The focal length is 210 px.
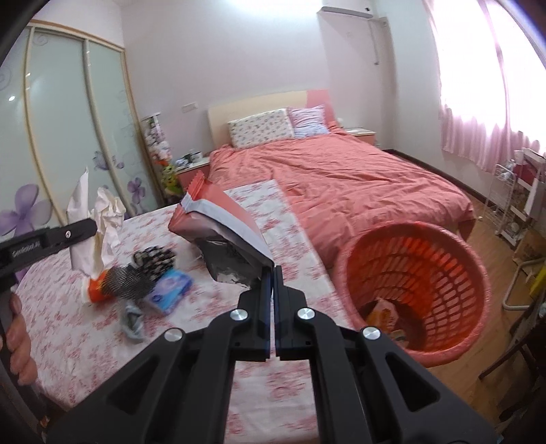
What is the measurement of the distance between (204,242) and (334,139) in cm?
212.7

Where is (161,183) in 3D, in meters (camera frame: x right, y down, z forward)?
(-1.415, -0.509, 2.400)

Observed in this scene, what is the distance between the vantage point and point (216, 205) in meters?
0.100

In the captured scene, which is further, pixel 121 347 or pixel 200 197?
pixel 121 347

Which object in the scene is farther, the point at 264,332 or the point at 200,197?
the point at 200,197

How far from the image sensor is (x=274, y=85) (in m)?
2.115

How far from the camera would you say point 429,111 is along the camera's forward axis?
1.778 metres

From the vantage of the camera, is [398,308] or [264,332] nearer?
[264,332]

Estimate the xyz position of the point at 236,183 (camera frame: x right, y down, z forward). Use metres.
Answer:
(-0.228, -0.258, 1.350)

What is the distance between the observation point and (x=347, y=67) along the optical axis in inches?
81.86

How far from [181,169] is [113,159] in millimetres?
774

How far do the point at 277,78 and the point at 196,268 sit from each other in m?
2.508

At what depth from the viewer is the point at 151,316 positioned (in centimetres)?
25.7

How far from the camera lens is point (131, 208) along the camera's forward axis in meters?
1.698

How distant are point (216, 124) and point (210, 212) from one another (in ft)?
7.924

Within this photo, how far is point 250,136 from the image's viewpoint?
6.901 ft

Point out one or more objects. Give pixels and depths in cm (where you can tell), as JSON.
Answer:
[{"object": "red snack bag", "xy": [222, 225], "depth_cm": 9.7}, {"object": "pink bed", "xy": [358, 181], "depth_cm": 109.6}, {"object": "flowered table", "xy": [85, 342]}, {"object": "red basket", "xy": [474, 273]}, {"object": "blue packet", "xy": [169, 287], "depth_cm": 27.9}, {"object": "grey scrap", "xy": [133, 323], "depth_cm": 22.2}]

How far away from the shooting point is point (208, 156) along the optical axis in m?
2.313
